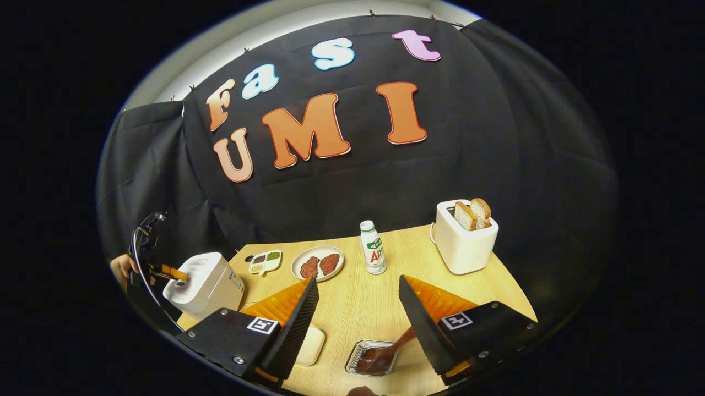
[request] Estimate depth: the point at (334, 180). Roughly is fine.
[reply] 730 mm.
[request] Give an estimate of the distance between the point at (233, 193) and the point at (457, 198). Roughly is fine.
[reply] 1177 mm.
[request] How far apart are the point at (378, 155) and the point at (334, 180) in real space, point to point? Roughly is fine.
[reply] 217 mm.
[request] am i right that the point at (457, 198) is further from camera than the point at (233, 193)
Yes or no?
[reply] No.
